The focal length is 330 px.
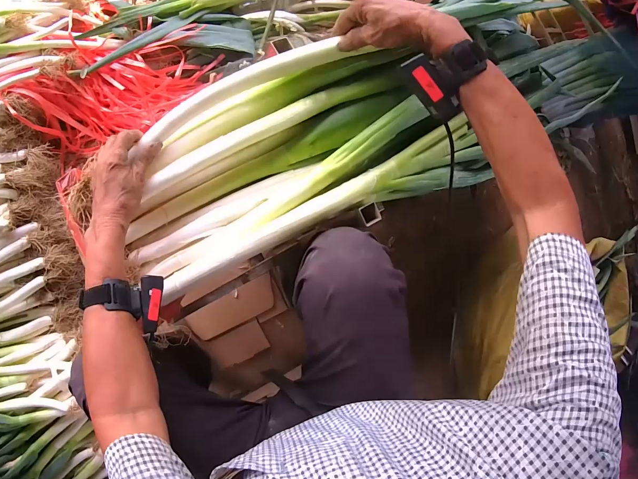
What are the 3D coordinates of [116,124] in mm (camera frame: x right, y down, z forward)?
(-502, -300, 669)

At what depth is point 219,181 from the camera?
43.6 cm

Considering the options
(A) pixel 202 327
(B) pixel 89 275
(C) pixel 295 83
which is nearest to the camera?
(B) pixel 89 275

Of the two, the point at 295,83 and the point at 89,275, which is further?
the point at 295,83

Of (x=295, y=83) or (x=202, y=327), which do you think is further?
(x=202, y=327)

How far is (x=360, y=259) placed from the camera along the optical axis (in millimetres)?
356

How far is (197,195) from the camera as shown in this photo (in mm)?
438

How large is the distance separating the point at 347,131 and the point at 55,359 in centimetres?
82.3

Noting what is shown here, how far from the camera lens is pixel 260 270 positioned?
0.618m

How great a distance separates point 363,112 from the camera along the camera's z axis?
43.3 cm

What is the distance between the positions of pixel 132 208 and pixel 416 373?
89.1cm

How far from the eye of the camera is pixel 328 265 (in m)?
0.357

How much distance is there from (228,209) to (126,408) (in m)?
0.284

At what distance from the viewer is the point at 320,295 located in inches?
14.28

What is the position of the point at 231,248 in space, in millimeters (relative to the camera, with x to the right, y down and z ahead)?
(-111, 11, 403)

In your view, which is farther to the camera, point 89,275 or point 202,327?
point 202,327

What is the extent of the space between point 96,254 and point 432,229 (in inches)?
32.80

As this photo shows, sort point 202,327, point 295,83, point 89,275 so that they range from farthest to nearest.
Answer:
1. point 202,327
2. point 295,83
3. point 89,275

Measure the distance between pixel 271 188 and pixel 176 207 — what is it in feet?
0.478

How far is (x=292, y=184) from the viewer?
418 millimetres

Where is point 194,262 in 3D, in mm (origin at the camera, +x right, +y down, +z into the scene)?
(-165, 31, 411)

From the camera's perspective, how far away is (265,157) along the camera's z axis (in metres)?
0.442

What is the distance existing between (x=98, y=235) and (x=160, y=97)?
0.546 meters
